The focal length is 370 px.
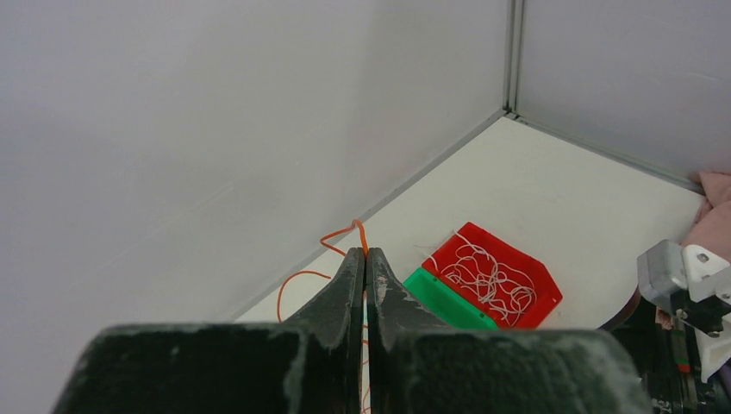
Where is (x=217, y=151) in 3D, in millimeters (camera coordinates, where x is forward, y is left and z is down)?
(542, 224, -83)

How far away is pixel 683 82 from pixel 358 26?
581 millimetres

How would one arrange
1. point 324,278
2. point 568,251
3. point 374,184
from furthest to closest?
1. point 374,184
2. point 324,278
3. point 568,251

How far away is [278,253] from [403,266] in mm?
242

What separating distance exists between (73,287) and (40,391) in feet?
0.603

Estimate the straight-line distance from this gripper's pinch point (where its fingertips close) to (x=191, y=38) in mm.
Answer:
437

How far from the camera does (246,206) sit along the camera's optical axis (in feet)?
2.031

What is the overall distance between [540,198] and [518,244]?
124 mm

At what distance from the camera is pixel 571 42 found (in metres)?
0.762

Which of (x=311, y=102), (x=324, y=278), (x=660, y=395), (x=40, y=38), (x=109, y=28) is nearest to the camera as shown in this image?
(x=660, y=395)

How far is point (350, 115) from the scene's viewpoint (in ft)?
2.190

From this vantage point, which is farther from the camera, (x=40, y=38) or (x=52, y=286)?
(x=52, y=286)

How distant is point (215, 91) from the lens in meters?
0.502

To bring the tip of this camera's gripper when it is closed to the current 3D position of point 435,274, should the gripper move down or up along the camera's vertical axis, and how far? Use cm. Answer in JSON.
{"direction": "down", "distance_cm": 8.5}

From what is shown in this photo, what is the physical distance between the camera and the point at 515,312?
0.574 meters

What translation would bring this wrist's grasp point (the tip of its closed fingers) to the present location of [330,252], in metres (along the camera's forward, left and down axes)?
(0.611, 0.081, 0.071)

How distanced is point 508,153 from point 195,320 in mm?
728

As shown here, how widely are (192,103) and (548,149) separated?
711 mm

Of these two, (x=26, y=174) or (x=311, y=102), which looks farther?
(x=311, y=102)

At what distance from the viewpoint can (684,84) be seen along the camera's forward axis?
2.144ft

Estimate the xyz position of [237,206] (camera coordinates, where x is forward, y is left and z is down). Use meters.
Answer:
(0.608, 0.218, -0.003)

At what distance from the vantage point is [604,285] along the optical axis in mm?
592

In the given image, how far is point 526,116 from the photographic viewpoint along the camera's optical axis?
3.153 feet

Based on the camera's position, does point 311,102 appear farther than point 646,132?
No

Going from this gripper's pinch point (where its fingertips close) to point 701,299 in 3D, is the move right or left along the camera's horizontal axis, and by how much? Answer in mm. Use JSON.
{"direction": "right", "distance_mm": 189}

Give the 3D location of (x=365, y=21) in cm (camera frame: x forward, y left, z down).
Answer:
(59.7, 0.9, -30.0)

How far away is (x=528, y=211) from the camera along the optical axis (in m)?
0.720
